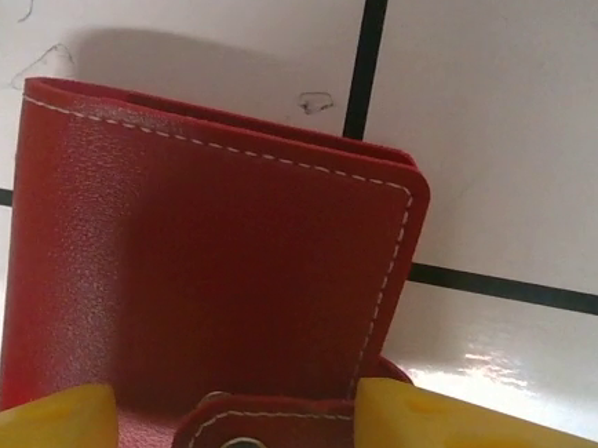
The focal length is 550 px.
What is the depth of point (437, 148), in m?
0.101
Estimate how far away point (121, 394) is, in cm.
9.8
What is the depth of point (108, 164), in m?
0.088
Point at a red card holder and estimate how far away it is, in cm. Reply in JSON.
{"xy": [210, 261], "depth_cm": 9.0}
